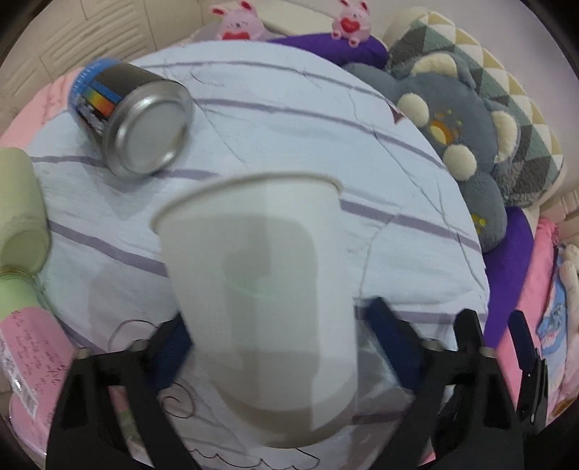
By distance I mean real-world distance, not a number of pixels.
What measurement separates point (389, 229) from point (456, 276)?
6.7cm

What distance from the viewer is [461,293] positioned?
0.117 m

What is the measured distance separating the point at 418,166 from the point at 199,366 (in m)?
0.197

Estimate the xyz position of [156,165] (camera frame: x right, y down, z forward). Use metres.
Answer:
(-0.080, -0.045, 0.118)

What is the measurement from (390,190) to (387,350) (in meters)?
0.099

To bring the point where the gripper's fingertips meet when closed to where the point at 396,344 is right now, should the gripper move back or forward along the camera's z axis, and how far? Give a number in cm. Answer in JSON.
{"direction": "back", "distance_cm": 5.4}

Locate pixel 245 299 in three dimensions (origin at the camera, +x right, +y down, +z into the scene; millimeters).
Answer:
(-10, 16, 55)

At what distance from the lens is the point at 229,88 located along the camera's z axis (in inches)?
5.80

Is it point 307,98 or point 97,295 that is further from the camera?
point 307,98

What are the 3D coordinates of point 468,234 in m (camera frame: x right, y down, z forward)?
(0.148, -0.002, 0.134)

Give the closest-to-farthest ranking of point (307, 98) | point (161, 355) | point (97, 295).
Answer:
point (161, 355) → point (97, 295) → point (307, 98)

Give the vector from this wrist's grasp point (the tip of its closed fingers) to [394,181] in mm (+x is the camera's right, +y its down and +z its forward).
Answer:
(75, -73, 5)

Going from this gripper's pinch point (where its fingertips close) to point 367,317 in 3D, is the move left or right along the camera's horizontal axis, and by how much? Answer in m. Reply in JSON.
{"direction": "right", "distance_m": 0.044}

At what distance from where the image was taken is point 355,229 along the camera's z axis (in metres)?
0.123

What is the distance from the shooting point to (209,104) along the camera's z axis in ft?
0.464

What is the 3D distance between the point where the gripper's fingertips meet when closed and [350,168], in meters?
0.090

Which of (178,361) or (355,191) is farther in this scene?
(355,191)

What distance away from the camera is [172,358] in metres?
0.073

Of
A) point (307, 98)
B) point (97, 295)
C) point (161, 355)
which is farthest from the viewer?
point (307, 98)

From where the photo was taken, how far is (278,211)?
52mm

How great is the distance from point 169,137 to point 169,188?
3.2cm

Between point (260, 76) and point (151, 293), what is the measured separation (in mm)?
183

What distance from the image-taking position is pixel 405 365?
2.60 inches

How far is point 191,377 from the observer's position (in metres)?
0.094

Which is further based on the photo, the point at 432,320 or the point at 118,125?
the point at 432,320

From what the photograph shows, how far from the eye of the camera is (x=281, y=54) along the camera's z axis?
6.65 inches

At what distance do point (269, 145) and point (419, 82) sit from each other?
581mm
